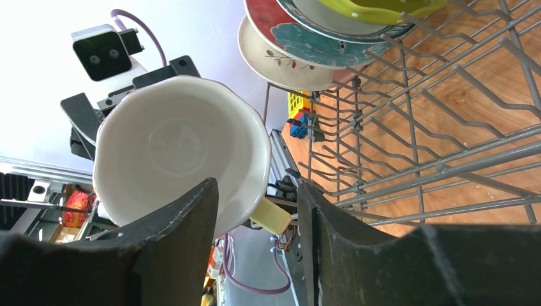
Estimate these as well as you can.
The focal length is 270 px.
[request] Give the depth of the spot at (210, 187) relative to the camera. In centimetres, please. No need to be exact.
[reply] It's 13 cm away.
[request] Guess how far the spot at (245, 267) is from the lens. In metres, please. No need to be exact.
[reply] Roughly 0.77 m from the viewpoint.
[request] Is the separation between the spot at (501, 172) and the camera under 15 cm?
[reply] No.
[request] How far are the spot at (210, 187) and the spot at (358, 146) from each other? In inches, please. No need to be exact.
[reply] They're about 13 in apart.
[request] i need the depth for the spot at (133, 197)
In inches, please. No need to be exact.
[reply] I'd say 6 in.
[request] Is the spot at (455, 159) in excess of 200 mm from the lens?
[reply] Yes.
